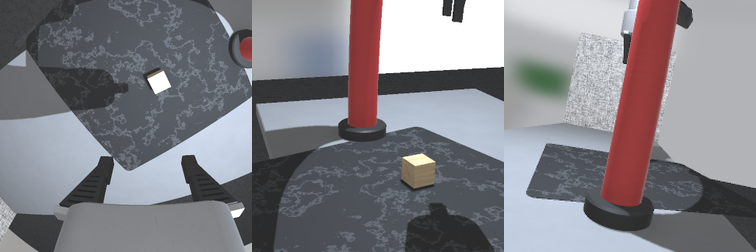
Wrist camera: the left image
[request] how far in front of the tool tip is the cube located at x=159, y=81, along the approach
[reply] 201 millimetres forward.
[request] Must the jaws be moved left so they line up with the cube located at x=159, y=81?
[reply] No
